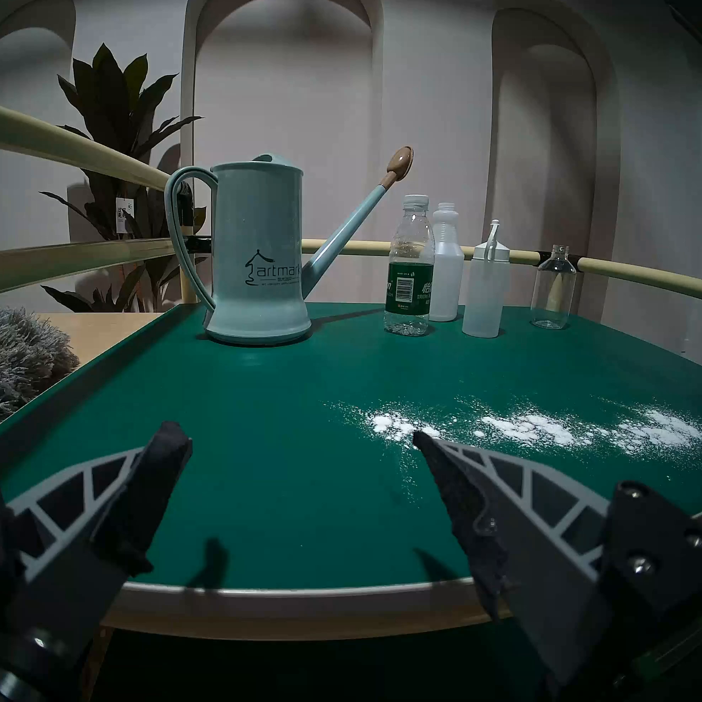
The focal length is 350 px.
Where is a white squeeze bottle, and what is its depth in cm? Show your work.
Pixel: (490, 269)
Opposite edges: (468, 276), (509, 281)
Apparent size = √((509 - 468)² + (281 - 276)²) = 41 px
True size ≈ 5.6 cm
Distance from the camera = focal length × true size / apparent size = 350 × 5.6 / 41 = 47.8 cm
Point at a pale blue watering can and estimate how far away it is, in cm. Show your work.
Pixel: (256, 305)
Opposite edges: (288, 162), (297, 337)
Apparent size = √((297 - 288)² + (337 - 162)²) = 175 px
True size ≈ 20.0 cm
Distance from the camera = focal length × true size / apparent size = 350 × 20.0 / 175 = 40.0 cm
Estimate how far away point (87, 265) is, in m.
0.298
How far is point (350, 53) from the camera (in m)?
1.384
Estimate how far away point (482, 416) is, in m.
0.261
